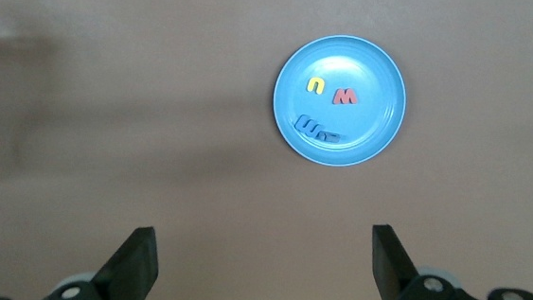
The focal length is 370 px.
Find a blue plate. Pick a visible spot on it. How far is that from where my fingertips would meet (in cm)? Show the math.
Where the fingertips would meet: at (265, 231), depth ≈ 16.4 cm
Blue plate: at (339, 97), depth ≈ 56.5 cm
Ahead = object depth − fingertip depth = 56.5 − 16.4 = 40.1 cm
Right of the fingertips ≈ 8.7 cm
Down from the fingertips ≈ -6.1 cm
Distance = √(ahead² + right² + down²) = √(40.1² + 8.7² + (-6.1)²) = 41.5 cm
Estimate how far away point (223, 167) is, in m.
0.58
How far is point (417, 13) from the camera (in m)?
0.55
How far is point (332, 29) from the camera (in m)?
0.56
